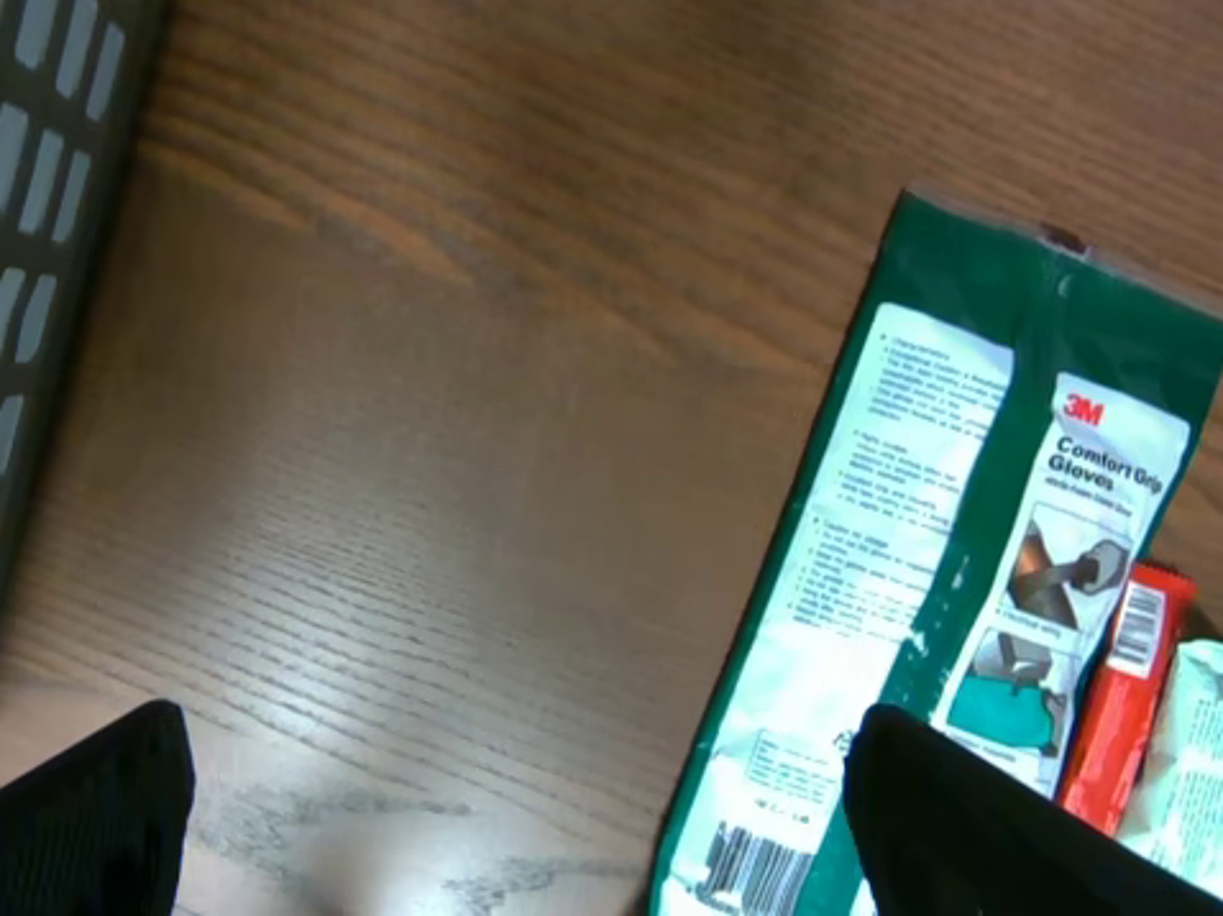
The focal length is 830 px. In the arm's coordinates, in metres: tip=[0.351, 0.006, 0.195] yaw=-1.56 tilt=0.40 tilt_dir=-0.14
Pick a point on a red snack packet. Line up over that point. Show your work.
Red snack packet: pixel (1129, 681)
Where the gripper would land: (472, 513)
Offset right in the picture ≈ 0.241 m
Offset up in the picture ≈ -0.060 m
Picture right, in the arm's axes = (cos(yaw), sin(yaw)) = (cos(-1.56), sin(-1.56)) = (0.011, -1.000)
Picture up, in the arm's axes = (-sin(yaw), cos(yaw)) = (1.000, 0.011)
Move = offset right × picture right + offset up × picture up = 0.241 × (0.011, -1.000) + (-0.060) × (1.000, 0.011) = (-0.057, -0.242) m
Target = tip + move = (0.351, 0.006) + (-0.057, -0.242) = (0.294, -0.236) m
Length of the move = √((-0.057)² + (-0.242)²) = 0.249 m
Already lined up (within 0.02 m)? 0.249 ≥ 0.02, so no
